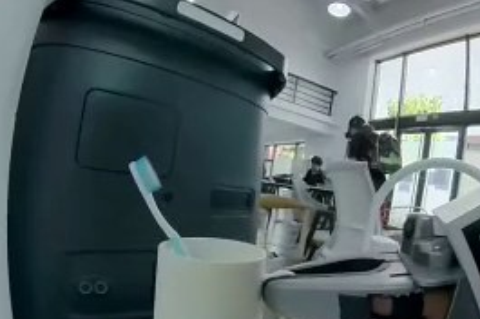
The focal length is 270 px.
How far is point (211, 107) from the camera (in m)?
0.497
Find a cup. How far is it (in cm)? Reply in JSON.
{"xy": [209, 290], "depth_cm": 16.8}
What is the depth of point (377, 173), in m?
2.388
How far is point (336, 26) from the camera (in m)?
6.197
